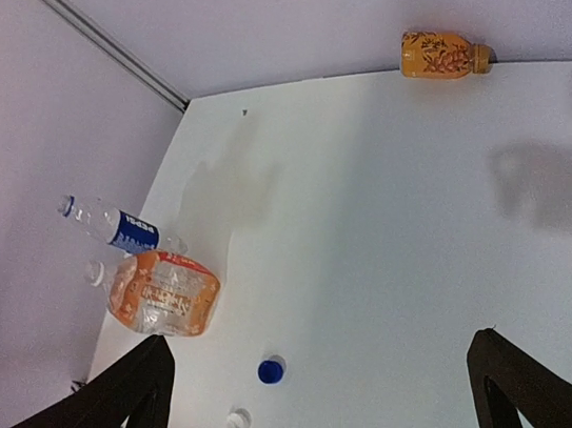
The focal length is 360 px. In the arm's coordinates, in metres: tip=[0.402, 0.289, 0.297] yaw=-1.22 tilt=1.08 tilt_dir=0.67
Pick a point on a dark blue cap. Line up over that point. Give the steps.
Dark blue cap: pixel (271, 370)
Where the gripper would land: (465, 358)
Gap right in the image ≈ -0.229 m
Gap up in the image ≈ 0.001 m
Image right, in the arm's axes = (cos(yaw), sin(yaw)) = (cos(-1.22), sin(-1.22)) = (0.344, -0.939)
Image up, in the arm's axes = (-sin(yaw), cos(yaw)) = (0.939, 0.344)
Move = gap right · image right + gap up · image up = -0.229 · (0.344, -0.939) + 0.001 · (0.939, 0.344) = (-0.078, 0.215) m
New position = tip + move = (0.402, 0.289) + (-0.078, 0.215) = (0.324, 0.504) m
Distance to move = √((-0.078)² + 0.215²) = 0.229 m
Lined up to begin with (within 0.02 m)? 0.229 ≥ 0.02, so no
